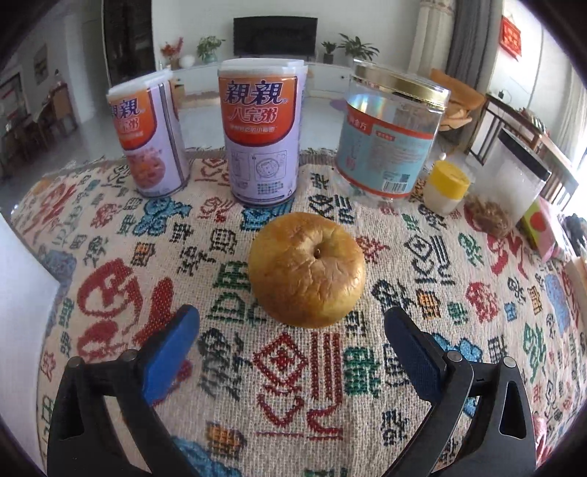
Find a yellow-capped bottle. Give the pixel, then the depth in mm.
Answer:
[445, 187], 182 mm

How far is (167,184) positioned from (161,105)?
7.7 cm

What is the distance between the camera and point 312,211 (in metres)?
0.188

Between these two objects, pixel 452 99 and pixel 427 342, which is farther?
pixel 452 99

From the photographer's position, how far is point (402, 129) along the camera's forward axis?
13.9 cm

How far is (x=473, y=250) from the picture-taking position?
17.6 centimetres

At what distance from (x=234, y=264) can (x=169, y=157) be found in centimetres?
11.7

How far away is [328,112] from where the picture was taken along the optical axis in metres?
1.671

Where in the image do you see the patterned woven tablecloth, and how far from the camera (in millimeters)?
(110, 257), 148 millimeters

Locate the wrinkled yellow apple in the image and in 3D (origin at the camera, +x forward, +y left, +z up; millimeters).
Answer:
(307, 270), at (100, -8, -12)

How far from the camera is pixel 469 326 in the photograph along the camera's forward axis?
12.7cm

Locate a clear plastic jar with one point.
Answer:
[390,132]

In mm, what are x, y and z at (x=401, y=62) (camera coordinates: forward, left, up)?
(1628, -1192, 1937)

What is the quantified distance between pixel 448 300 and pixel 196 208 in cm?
22.4

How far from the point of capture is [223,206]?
0.189 meters

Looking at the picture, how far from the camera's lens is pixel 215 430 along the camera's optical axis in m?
0.087

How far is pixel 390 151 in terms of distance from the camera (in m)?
0.155

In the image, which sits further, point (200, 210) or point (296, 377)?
point (200, 210)

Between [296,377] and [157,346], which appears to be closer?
[157,346]

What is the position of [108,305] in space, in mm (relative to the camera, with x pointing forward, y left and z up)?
(123, 135, -46)

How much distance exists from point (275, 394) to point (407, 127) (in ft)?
0.648
